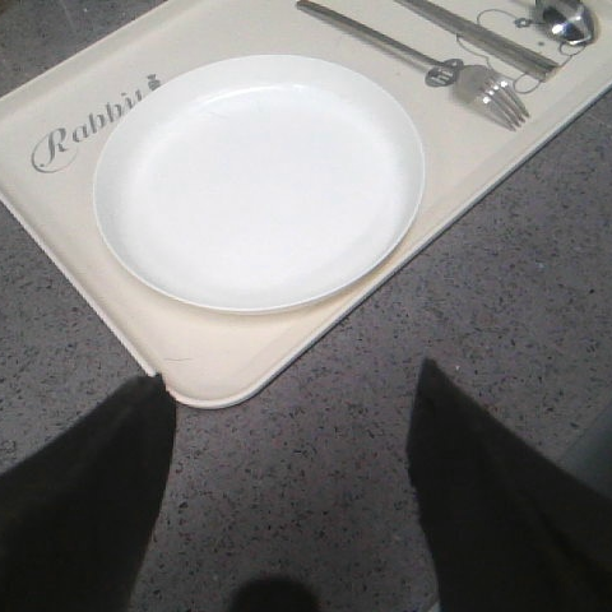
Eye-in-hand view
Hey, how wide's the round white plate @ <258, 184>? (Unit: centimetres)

Close to 18.2cm.

